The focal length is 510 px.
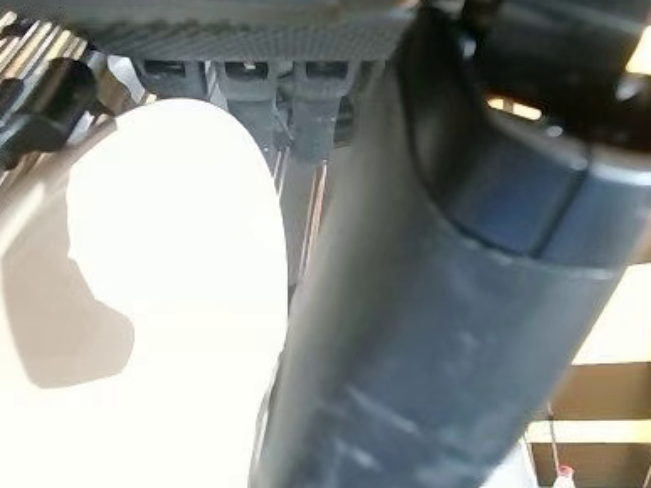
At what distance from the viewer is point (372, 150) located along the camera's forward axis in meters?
0.053

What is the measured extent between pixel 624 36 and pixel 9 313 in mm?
126

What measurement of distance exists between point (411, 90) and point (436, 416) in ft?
0.118

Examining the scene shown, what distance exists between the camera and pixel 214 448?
21.3 cm

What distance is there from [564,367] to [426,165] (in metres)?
0.029

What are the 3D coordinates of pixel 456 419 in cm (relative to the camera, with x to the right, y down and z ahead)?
(1.5, 2.0, 5.9)

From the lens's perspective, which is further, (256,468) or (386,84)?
(256,468)

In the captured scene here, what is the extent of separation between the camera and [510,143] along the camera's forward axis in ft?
0.141

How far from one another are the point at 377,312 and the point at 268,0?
34 millimetres

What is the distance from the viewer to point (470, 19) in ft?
0.159

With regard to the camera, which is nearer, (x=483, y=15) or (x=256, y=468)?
(x=483, y=15)

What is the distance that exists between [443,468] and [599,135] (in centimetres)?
4.2

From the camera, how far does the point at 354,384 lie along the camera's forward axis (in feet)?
0.195

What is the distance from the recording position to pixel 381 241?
0.052 m

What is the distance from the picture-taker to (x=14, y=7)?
5.6 cm

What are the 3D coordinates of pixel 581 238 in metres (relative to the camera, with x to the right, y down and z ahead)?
(0.023, -0.001, 0.046)

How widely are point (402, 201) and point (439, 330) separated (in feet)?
0.046

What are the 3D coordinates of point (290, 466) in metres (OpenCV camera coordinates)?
(-0.005, 0.031, 0.072)

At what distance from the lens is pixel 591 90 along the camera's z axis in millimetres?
51

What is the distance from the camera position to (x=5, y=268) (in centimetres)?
10.4

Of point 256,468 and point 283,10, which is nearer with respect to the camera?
point 283,10
